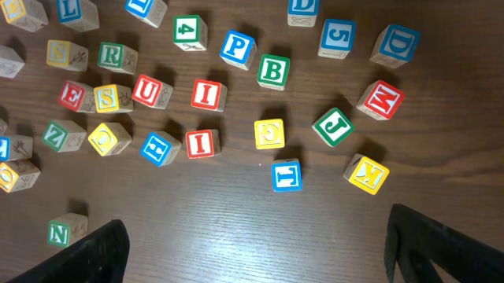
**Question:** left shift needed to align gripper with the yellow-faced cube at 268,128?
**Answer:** no

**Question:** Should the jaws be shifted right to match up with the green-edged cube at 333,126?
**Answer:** yes

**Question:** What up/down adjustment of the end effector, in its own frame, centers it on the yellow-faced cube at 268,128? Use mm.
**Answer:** 29 down

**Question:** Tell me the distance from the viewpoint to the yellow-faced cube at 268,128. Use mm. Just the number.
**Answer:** 270

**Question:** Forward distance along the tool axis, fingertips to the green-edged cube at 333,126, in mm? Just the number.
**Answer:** 171

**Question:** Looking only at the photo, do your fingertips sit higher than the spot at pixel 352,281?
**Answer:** yes

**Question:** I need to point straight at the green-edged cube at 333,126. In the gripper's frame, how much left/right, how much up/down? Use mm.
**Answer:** 84 right, 24 down

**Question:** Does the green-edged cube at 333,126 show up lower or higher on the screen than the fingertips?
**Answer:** higher

